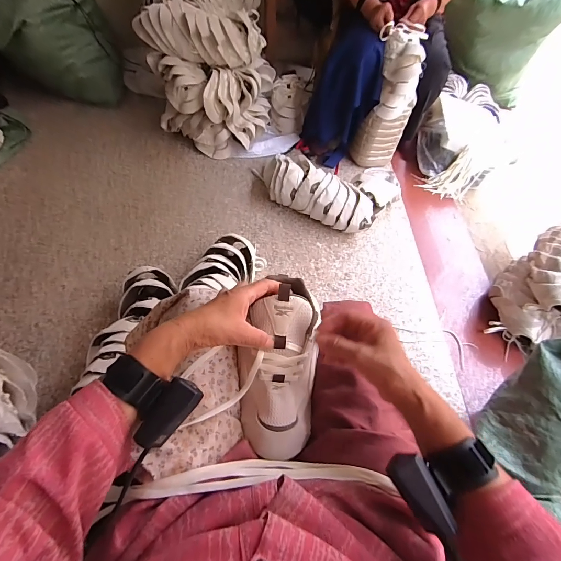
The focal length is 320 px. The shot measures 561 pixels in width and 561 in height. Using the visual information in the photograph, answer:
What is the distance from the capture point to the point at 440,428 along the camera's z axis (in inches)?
12.16

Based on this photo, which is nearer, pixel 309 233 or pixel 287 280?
pixel 287 280

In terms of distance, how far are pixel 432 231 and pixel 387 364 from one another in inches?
39.82

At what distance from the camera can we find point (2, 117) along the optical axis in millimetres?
1296

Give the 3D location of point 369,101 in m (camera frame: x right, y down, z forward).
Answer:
(0.321, -0.644, 1.151)

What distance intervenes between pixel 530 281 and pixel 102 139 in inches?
63.75

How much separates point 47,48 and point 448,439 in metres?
1.728

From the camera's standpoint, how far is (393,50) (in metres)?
1.071

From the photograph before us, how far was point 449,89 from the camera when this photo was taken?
5.338 feet

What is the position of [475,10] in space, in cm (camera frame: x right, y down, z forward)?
(95.7, -132.0, 156.6)

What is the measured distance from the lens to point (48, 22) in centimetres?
117.3

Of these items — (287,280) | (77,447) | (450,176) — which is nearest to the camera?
(77,447)

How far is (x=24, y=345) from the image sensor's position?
85.2 centimetres

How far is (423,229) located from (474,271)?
9.03 inches

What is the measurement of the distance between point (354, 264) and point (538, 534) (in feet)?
2.817

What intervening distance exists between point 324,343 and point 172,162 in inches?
46.71

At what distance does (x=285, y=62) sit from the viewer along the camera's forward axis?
173.4 centimetres

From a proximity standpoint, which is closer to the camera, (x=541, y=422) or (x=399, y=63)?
(x=541, y=422)

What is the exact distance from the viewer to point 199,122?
125.4cm

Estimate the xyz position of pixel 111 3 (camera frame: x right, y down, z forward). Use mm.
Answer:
(-1006, -1648, 1907)

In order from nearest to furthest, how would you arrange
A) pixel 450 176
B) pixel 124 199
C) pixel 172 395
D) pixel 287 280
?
pixel 172 395 → pixel 287 280 → pixel 124 199 → pixel 450 176

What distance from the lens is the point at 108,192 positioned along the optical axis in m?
1.178

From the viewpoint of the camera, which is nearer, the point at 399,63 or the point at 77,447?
the point at 77,447
